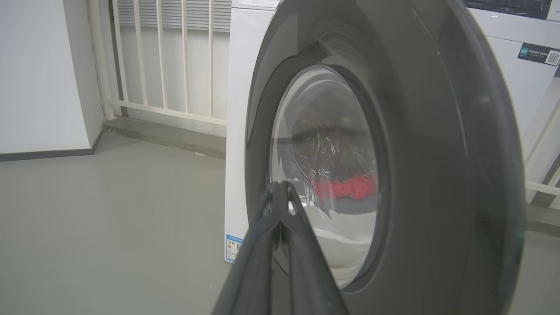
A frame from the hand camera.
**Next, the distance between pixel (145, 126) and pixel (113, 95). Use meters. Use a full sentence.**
The direct distance between pixel (145, 126) and pixel (113, 95) works out to 0.31 m.

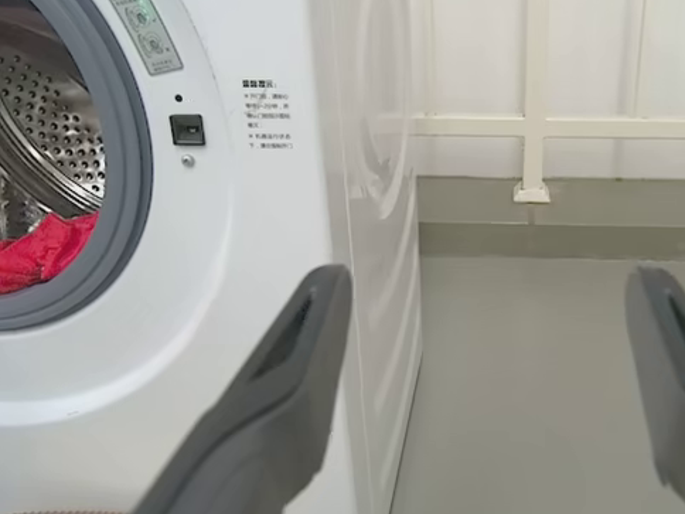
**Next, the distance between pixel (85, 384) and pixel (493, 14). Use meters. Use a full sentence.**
The direct distance between pixel (85, 384) and pixel (493, 14) works out to 1.08 m.

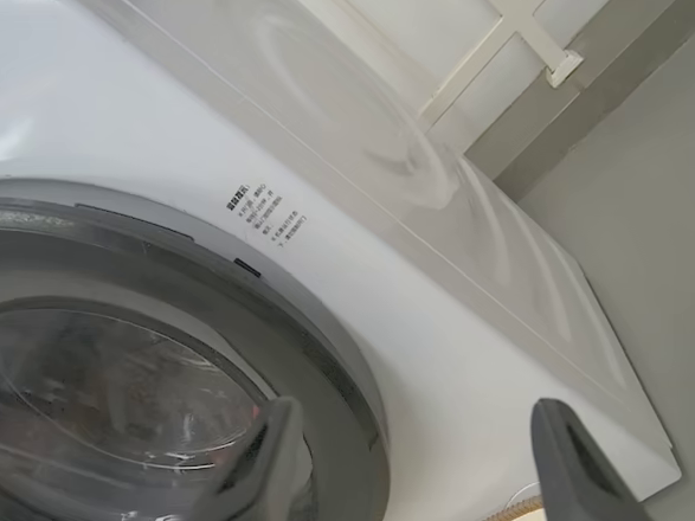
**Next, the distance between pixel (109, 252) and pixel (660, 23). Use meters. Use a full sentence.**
The direct distance between pixel (109, 252) and pixel (660, 23) works out to 1.10 m.

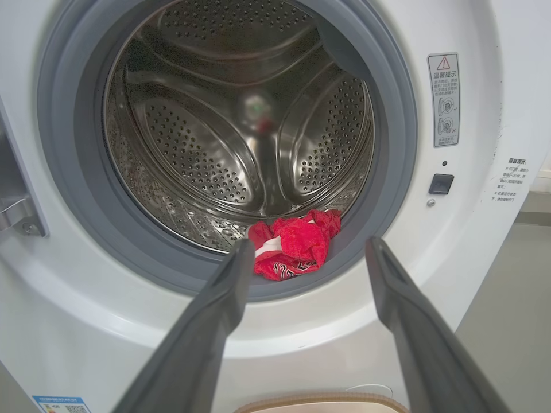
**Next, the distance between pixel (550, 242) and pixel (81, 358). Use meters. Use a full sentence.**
The direct distance between pixel (550, 242) and pixel (81, 358) works out to 1.64 m.

